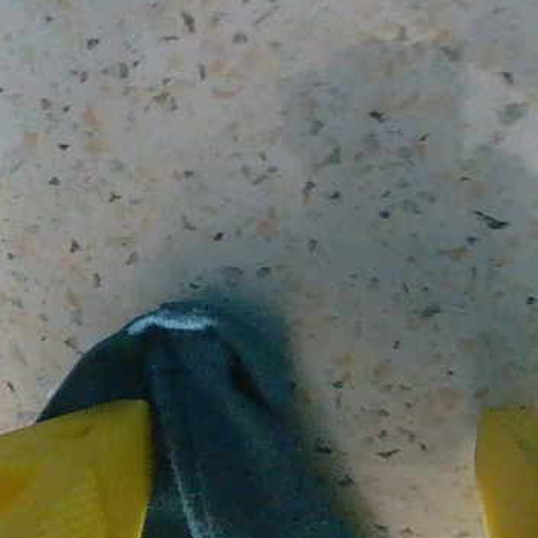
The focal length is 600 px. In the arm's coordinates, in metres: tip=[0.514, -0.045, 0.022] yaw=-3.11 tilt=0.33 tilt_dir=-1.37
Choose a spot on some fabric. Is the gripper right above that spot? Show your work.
Fabric: pixel (239, 515)
Where the gripper would land: (316, 414)
Offset right in the image ≈ -0.011 m
Offset up in the image ≈ -0.011 m
Image right, in the arm's axes = (cos(yaw), sin(yaw)) = (cos(-3.11), sin(-3.11)) = (-1.000, -0.032)
Image up, in the arm's axes = (-sin(yaw), cos(yaw)) = (0.032, -1.000)
Move = offset right * image right + offset up * image up = -0.011 * (-1.000, -0.032) + (-0.011) * (0.032, -1.000) = (0.011, 0.011) m
Target = tip + move = (0.514, -0.045) + (0.011, 0.011) = (0.525, -0.034) m
Distance to move = sqrt(0.011^2 + 0.011^2) = 0.016 m
Lined up (within 0.02 m)? 0.016 < 0.02, so yes
